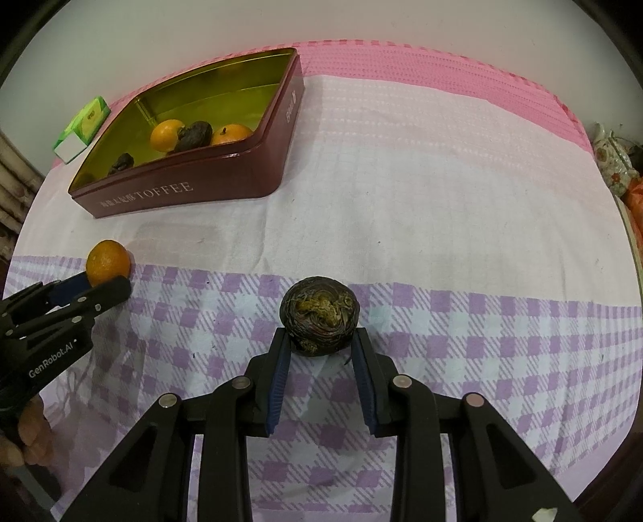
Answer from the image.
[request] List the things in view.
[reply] Grippers, orange fruits, dark wrinkled objects, a toffee box, a small green and white packet, a checkered tablecloth, a hand
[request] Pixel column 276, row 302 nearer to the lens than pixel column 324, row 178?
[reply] Yes.
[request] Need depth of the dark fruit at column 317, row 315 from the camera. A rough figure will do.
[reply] 11 cm.
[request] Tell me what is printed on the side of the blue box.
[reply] The box is actually brown on the outside, and the lettering on its side includes the word "TOFFEE".
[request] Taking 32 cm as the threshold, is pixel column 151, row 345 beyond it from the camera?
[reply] No.
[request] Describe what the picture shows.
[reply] A gripper's black jaws close around a dark, wrinkled round object on a checkered cloth, with another gripper near an orange fruit and a box of fruit at the back of the table.
